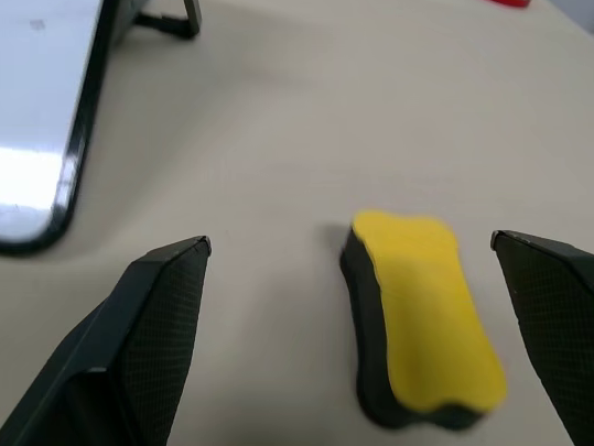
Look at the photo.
What's the distance from my viewpoint to the eraser seen at (423, 318)?
(A) 14 cm (B) 9 cm
(A)
How far from the camera would you say the point at (304, 358) is?
(A) 29 cm (B) 60 cm (C) 14 cm (D) 124 cm
(C)
What distance separates the eraser seen at (423, 318) from the point at (164, 173)?
(A) 11 cm (B) 16 cm
(A)
How far would I have to move to get from the point at (63, 22) to the point at (380, 420) in a straight line?
(A) 9 cm (B) 32 cm (C) 17 cm (D) 60 cm
(C)
